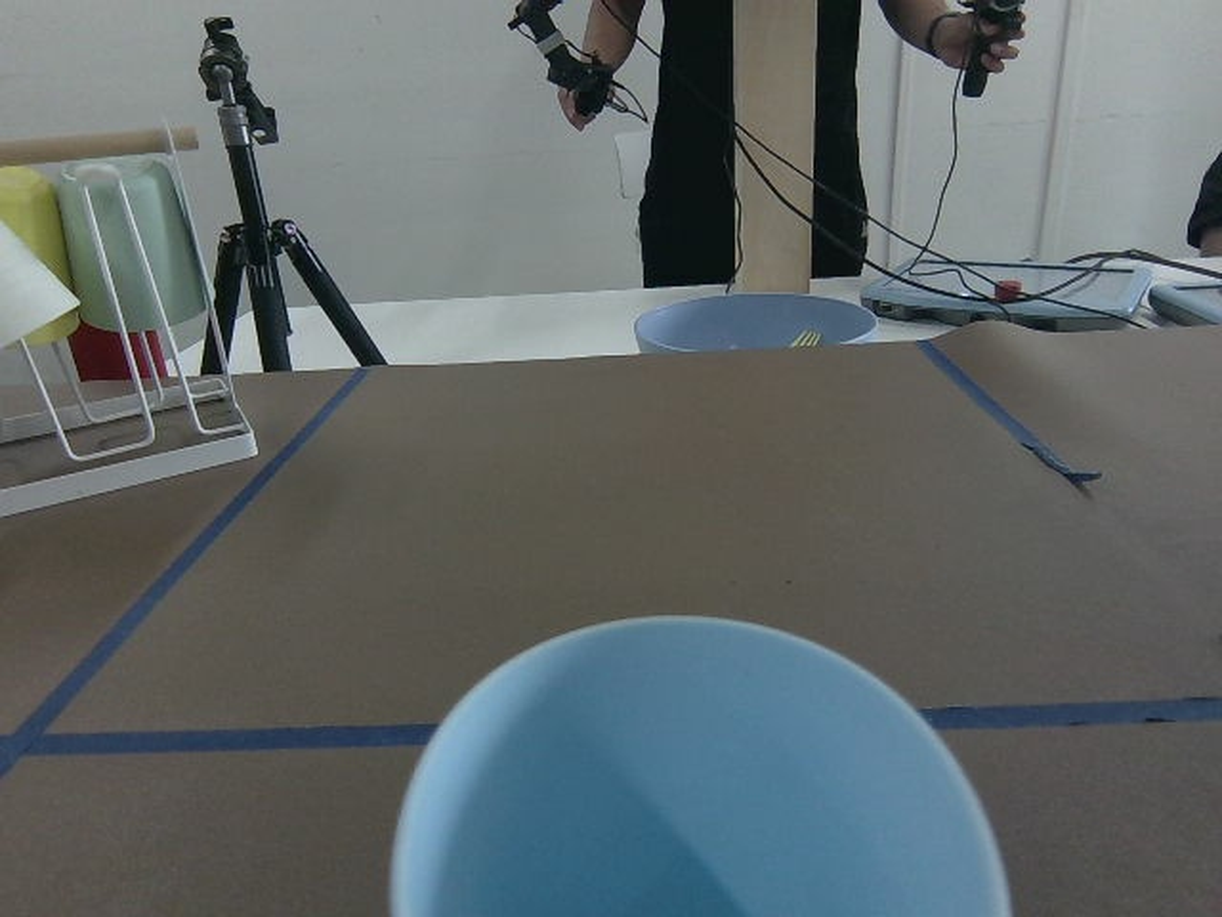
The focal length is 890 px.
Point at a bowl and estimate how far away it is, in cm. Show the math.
Location: (736, 319)
Opposite edges: (634, 326), (873, 316)
Size in the image = √((873 - 634)² + (326 - 316)²) = 239 px
Real size ≈ 19.7 cm
Depth = focal length × real size / size in the image = 890 × 19.7 / 239 = 73.4 cm
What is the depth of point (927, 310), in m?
1.05
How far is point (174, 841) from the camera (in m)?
0.24
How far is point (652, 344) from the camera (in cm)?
68.7
